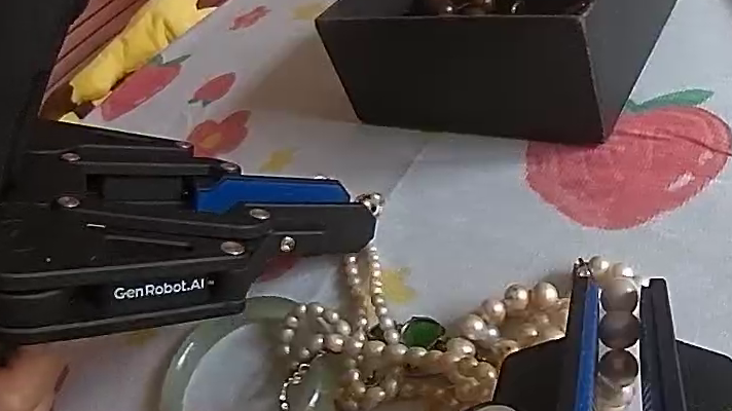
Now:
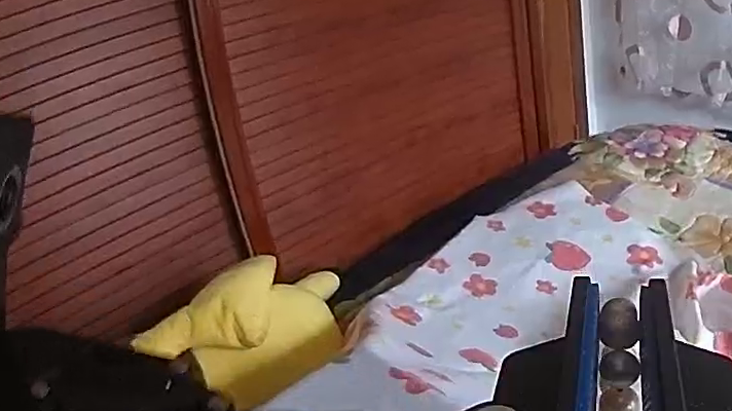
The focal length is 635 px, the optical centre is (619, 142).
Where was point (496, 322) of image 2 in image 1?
hidden
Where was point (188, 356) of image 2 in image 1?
[124, 80]
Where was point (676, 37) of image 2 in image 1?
out of view
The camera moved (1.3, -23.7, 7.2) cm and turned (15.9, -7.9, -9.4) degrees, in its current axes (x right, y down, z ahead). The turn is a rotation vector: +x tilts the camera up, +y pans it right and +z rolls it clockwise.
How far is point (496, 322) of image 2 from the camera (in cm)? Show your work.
Match in image 1: hidden, so can't triangulate
Depth by eye ~ 86.2 cm
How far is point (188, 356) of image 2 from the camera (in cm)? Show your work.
Match in image 1: (124, 80)
Lens distortion: too large to triangulate
Depth by eye ~ 57.8 cm
